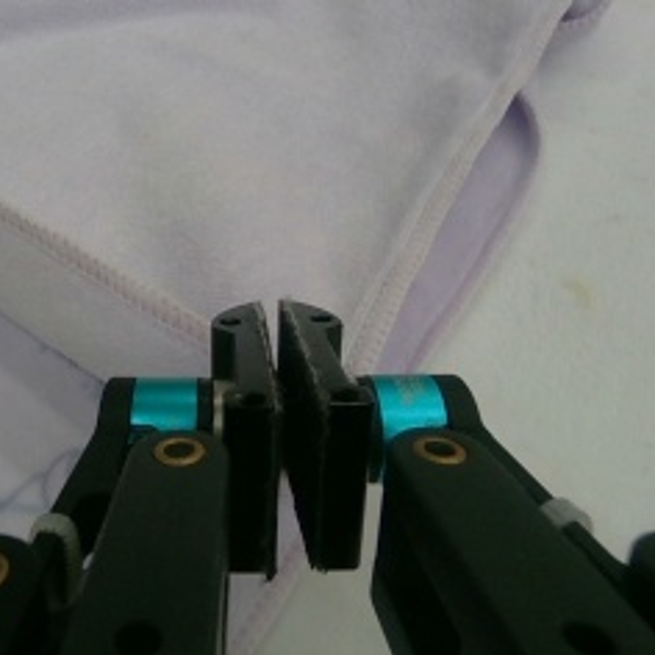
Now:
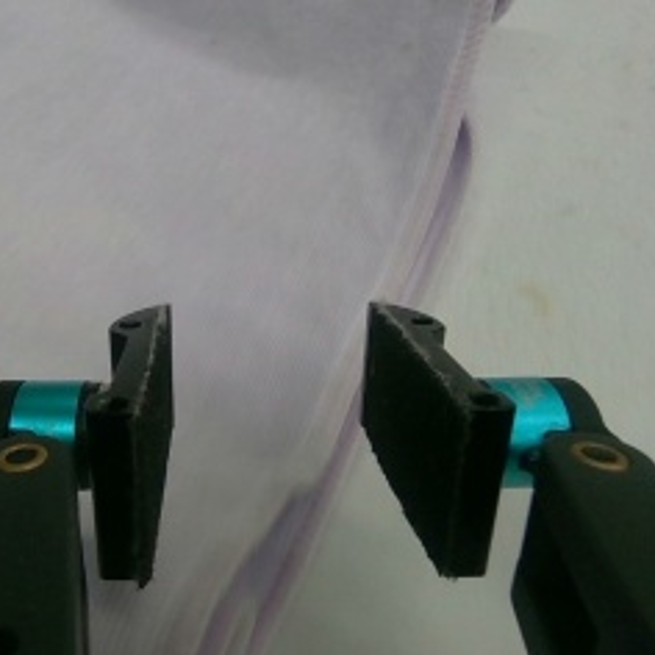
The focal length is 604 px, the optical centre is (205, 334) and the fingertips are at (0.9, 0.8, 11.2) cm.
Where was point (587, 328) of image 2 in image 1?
[624, 322]
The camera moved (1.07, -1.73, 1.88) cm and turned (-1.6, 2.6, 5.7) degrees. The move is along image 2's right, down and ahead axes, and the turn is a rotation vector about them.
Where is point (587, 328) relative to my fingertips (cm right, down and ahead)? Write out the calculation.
In image 1: (624, 322)
Lens distortion: small
Corrected for the turn = (624, 322) rotated by (1.6, -2.6, -5.7) degrees = (581, 267)
Disparity in y = 267 - 328 = -61 px
Pixels from centre = 267 - 334 = -67 px
Depth = (focal length * move down - pixels from centre * move ahead) / disparity = (604 * (-1.73) - (-67) * 1.88) / (-61) = (-1044.92 - (-125.96)) / (-61) = -918.96 / (-61) = 15.1 cm
Right of the camera = (x - centre x) * depth / focal length = (587 - 205) * 15.1 / 604 = 9.5 cm
Down from the camera = (y - centre y) * depth / focal length = (328 - 334) * 15.1 / 604 = -0.1 cm
Offset = (right, down, depth) - fingertips = (9.5, -0.1, 15.1) - (0.9, 0.8, 11.2) = (8.6, -0.9, 3.9) cm
Between the fingers? no
